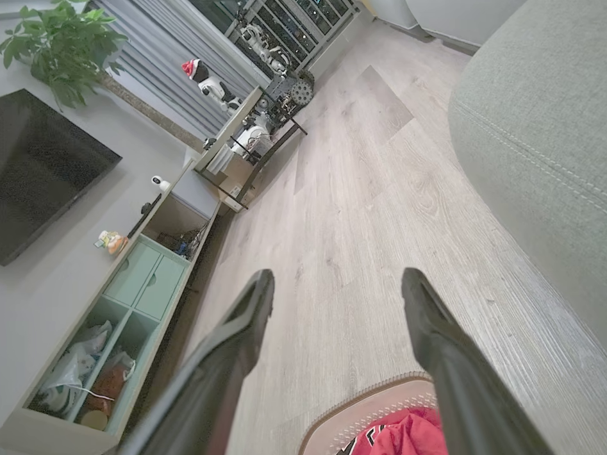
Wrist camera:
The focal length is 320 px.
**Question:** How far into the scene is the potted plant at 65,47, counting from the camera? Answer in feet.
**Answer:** 9.9 ft from the camera.

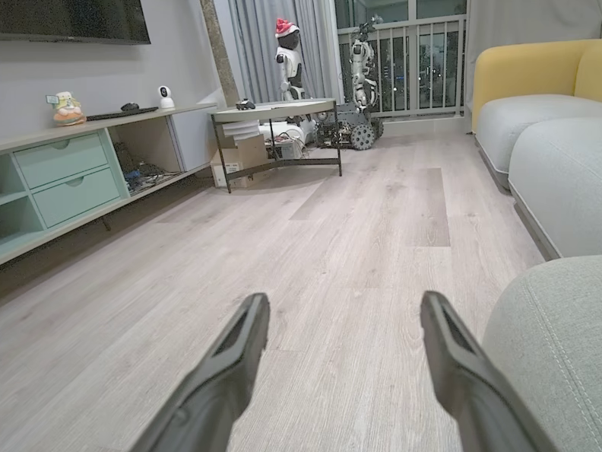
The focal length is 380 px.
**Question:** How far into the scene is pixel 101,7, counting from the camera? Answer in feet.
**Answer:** 7.5 ft from the camera.

